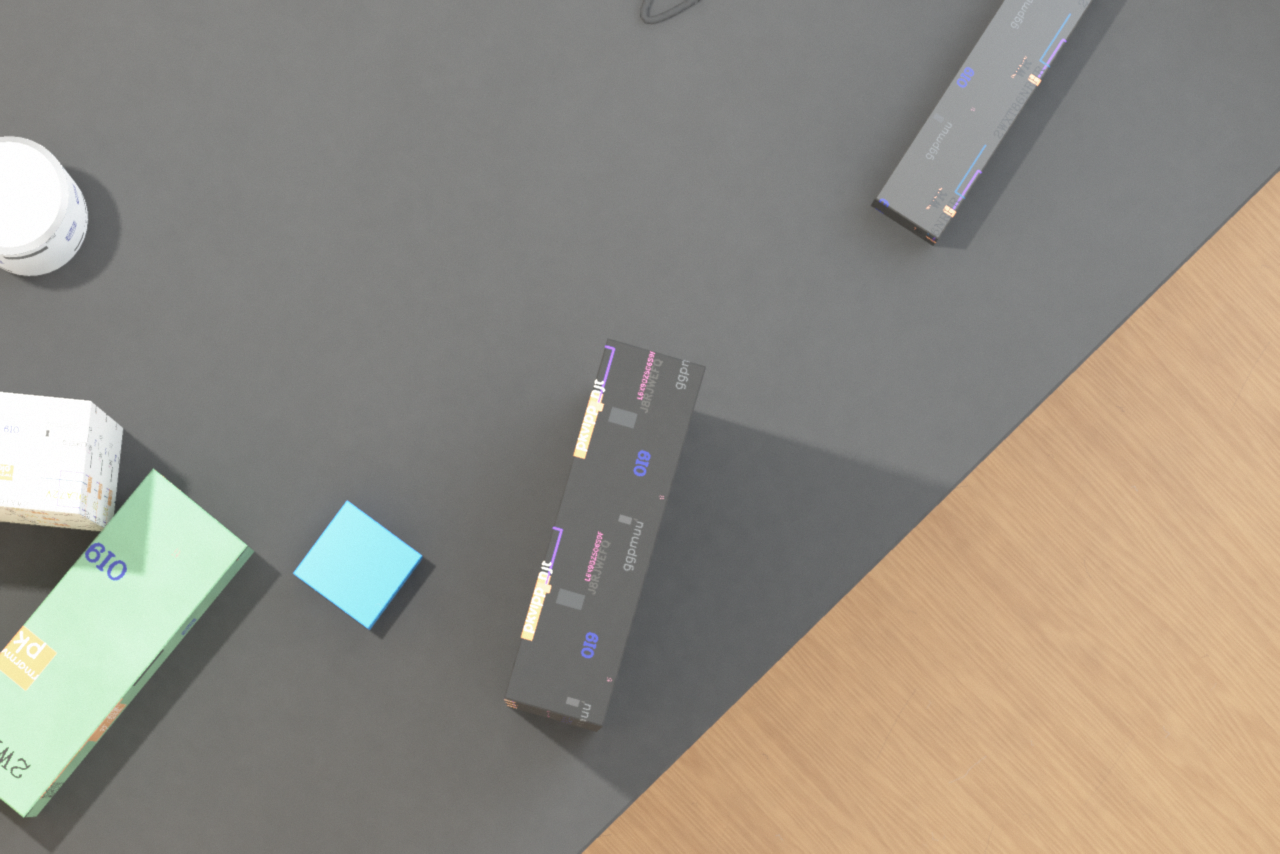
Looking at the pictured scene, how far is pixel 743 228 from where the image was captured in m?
2.818

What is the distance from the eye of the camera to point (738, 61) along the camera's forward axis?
2.825 metres

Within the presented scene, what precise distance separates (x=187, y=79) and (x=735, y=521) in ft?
1.339

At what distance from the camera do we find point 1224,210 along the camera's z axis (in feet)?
9.266

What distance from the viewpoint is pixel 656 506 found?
2.509m

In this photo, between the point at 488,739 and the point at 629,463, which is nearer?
the point at 629,463

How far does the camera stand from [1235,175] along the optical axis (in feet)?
9.271

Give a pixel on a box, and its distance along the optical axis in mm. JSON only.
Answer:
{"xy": [106, 635], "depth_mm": 2725}

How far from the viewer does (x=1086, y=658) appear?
3.454m

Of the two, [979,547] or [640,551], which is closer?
[640,551]

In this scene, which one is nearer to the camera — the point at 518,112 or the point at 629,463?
the point at 629,463

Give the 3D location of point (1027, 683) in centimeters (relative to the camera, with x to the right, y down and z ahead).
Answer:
(27.5, 18.2, 345.2)

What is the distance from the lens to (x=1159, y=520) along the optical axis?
136.30 inches

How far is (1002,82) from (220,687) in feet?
1.863

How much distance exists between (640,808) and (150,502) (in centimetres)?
79.4

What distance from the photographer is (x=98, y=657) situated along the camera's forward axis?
107.23 inches

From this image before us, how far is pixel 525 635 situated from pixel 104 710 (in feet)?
1.080

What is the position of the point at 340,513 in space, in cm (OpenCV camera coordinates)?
(-17.1, 4.9, 277.5)
